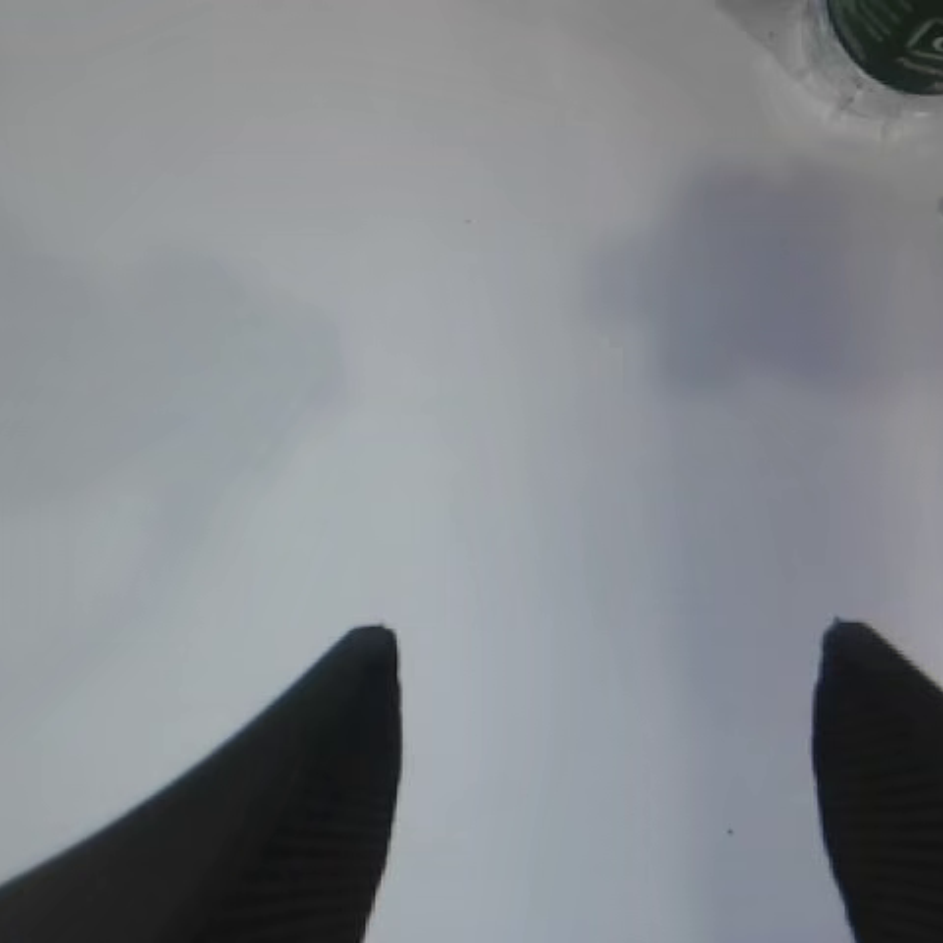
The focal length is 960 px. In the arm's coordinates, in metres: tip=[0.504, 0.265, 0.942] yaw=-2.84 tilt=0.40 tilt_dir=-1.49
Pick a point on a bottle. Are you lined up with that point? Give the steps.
Bottle: pixel (888, 59)
Going straight down, the gripper lands at: (549, 557)
Offset right in the image: about 0.092 m
Offset up in the image: about 0.140 m
Image right, in the arm's axes = (cos(yaw), sin(yaw)) = (cos(-2.84), sin(-2.84)) = (-0.955, -0.297)
Image up, in the arm's axes = (-sin(yaw), cos(yaw)) = (0.297, -0.955)
Move = offset right * image right + offset up * image up = 0.092 * (-0.955, -0.297) + 0.140 * (0.297, -0.955) = (-0.046, -0.161) m
Goal = tip + move = (0.504, 0.265) + (-0.046, -0.161) = (0.458, 0.104) m
Length of the move = sqrt((-0.046)^2 + (-0.161)^2) = 0.167 m
Lined up (within 0.02 m)? 0.167 >= 0.02, so no
